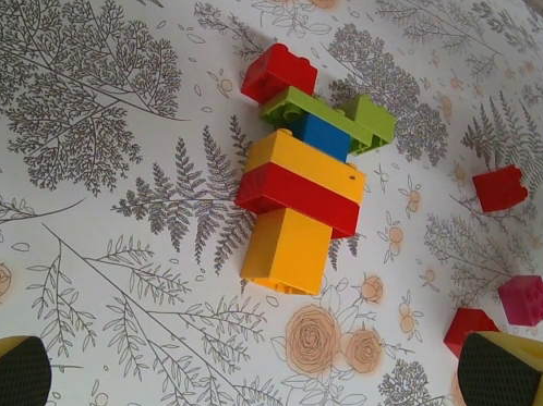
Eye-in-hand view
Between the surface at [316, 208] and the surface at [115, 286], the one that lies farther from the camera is the surface at [316, 208].
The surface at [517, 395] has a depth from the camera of 7.8cm.
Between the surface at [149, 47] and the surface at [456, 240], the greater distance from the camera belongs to the surface at [456, 240].
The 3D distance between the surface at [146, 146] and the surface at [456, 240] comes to 24.8cm.
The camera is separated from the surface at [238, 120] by 25.2cm.
